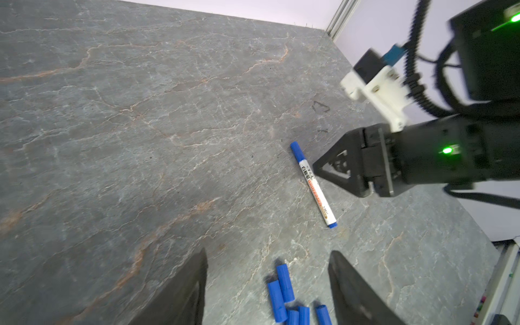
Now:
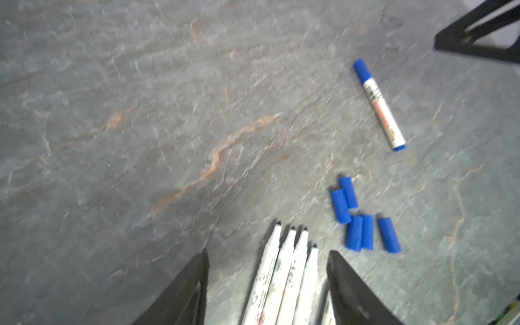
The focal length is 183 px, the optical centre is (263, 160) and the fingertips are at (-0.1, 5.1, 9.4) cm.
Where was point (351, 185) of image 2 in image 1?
[287, 274]
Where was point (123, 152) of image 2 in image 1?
[10, 264]
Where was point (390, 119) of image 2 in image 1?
[322, 198]
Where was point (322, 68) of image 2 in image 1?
[262, 149]
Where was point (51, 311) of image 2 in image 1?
out of view
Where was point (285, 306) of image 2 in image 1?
out of view
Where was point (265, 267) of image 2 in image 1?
out of view
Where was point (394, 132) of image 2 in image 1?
[326, 210]
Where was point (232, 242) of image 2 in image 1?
out of view
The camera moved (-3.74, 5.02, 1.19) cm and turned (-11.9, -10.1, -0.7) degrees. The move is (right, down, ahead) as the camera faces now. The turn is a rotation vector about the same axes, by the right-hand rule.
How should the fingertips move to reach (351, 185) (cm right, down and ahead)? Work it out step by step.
Match in image 1: (287, 274)
Lens distortion: small, but non-square pixels can throw off triangulation
Depth: about 21.1 cm
Right of the camera = (x - centre x) * depth / focal length = (351 - 263) * 21.1 / 183 = 10.1 cm
Down from the camera = (y - centre y) * depth / focal length = (185 - 160) * 21.1 / 183 = 2.9 cm
Offset = (right, down, depth) - fingertips = (10.1, 2.9, 21.1) - (-0.1, 5.1, 9.4) = (10.2, -2.2, 11.7) cm
Between the fingers? no
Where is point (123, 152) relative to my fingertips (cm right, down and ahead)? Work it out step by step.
Match in image 1: (10, 264)
Lens distortion: small, but non-square pixels can throw off triangulation
Depth: about 18.9 cm
Right of the camera = (x - centre x) * depth / focal length = (123 - 263) * 18.9 / 183 = -14.5 cm
Down from the camera = (y - centre y) * depth / focal length = (152 - 160) * 18.9 / 183 = -0.8 cm
Offset = (right, down, depth) - fingertips = (-14.5, -0.8, 18.9) - (-0.1, 5.1, 9.4) = (-14.4, -5.9, 9.5) cm
Between the fingers? no
